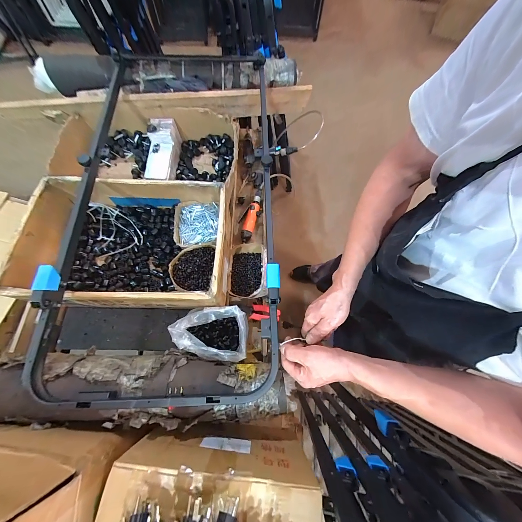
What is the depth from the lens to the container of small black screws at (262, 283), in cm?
70.8
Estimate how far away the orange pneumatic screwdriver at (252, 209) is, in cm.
85.2
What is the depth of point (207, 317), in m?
0.527
